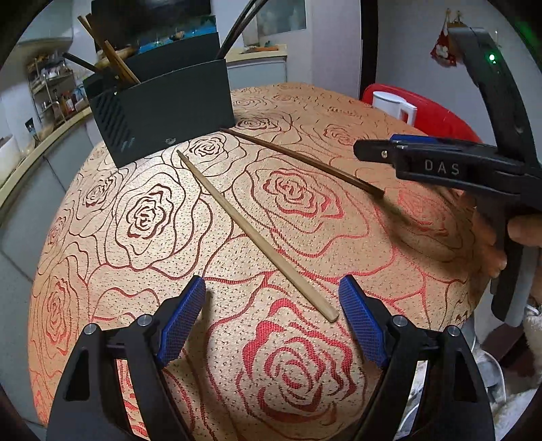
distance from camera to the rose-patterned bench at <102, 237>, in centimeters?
16.3 centimeters
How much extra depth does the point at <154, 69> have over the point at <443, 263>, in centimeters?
9.2 centimeters
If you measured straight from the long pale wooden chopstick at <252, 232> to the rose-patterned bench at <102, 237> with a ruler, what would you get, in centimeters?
16.0 centimeters
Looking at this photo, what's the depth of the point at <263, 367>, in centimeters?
9.2 centimeters
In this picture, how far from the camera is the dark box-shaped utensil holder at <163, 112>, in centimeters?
23.7 centimeters
